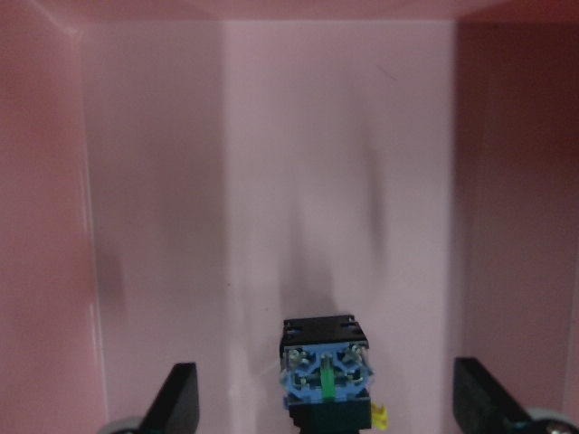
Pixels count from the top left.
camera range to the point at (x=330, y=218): 7.3in.
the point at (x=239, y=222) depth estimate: 7.2in.
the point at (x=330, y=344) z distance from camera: 6.2in.
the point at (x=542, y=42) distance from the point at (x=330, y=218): 4.6in.
